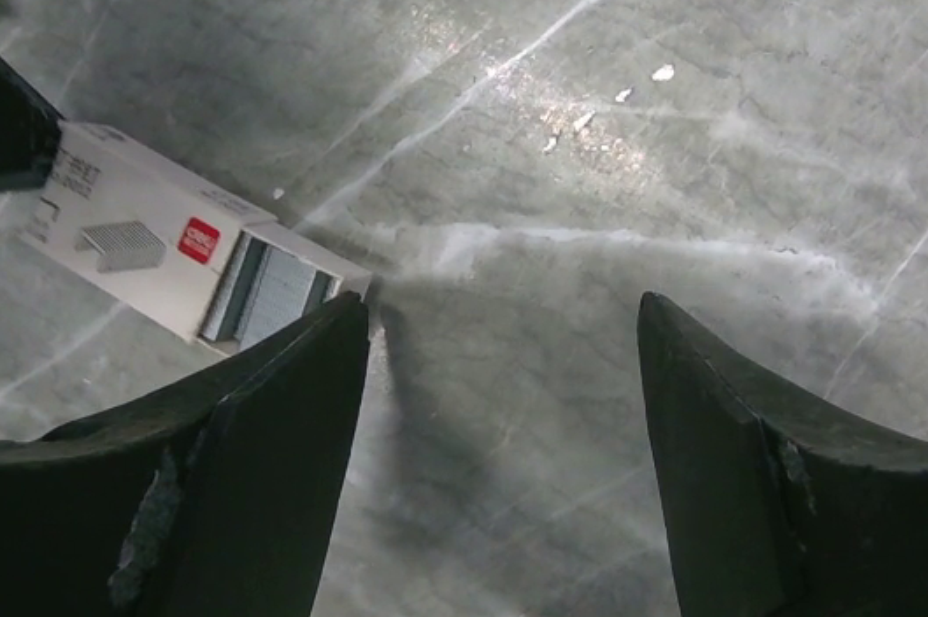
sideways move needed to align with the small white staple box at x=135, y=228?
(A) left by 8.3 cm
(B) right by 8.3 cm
A

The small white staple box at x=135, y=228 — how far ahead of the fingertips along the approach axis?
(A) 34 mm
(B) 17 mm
B

